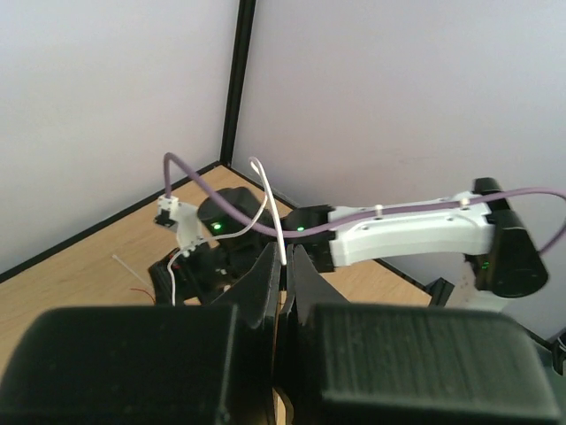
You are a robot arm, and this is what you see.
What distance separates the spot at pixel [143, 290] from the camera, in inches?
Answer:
It's roughly 27.9 in from the lens.
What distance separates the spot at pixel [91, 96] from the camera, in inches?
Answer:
It's roughly 25.5 in from the lens.
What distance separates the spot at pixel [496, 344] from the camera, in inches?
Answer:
It's roughly 1.2 in from the lens.
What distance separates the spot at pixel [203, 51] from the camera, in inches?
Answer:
It's roughly 32.3 in from the lens.
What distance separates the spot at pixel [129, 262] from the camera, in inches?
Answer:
It's roughly 29.5 in from the lens.
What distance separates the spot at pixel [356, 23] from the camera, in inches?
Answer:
It's roughly 29.1 in from the lens.
